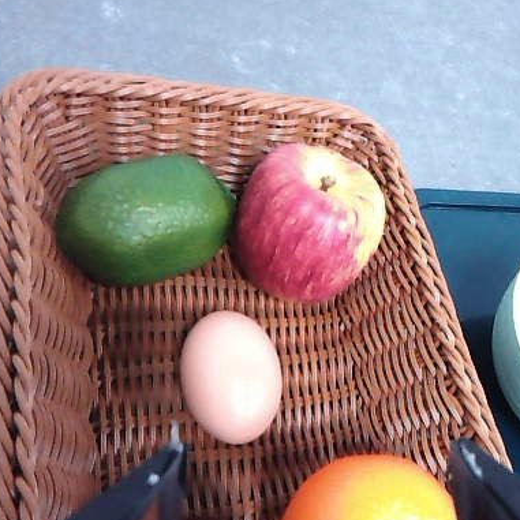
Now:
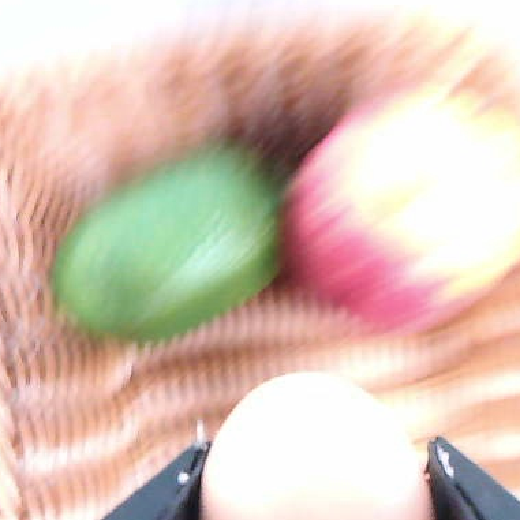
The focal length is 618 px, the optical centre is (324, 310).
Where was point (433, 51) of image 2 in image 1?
[339, 121]
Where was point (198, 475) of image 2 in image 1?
on the gripper
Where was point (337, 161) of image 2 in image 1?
[286, 158]
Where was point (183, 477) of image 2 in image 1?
on the gripper
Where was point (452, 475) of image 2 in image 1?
on the gripper
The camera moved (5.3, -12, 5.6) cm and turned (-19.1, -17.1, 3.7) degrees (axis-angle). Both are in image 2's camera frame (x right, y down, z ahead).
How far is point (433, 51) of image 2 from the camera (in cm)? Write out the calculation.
In image 1: (339, 121)
Lens distortion: small
With the camera's turn undone = (339, 121) rotated by (19.1, 17.1, -3.7) degrees = (531, -170)
Disparity in y = -170 - 51 = -221 px
Pixels from centre = -170 - 310 = -480 px
Depth = (focal length * move down - pixels from centre * move ahead) / disparity = (618 * (-12) - (-480) * 5.6) / (-221) = (-7416 - (-2688)) / (-221) = -4728 / (-221) = 21.4 cm
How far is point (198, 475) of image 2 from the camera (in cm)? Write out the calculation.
In image 1: it moves with the camera, so can't triangulate
Depth by eye ~ 11.1 cm
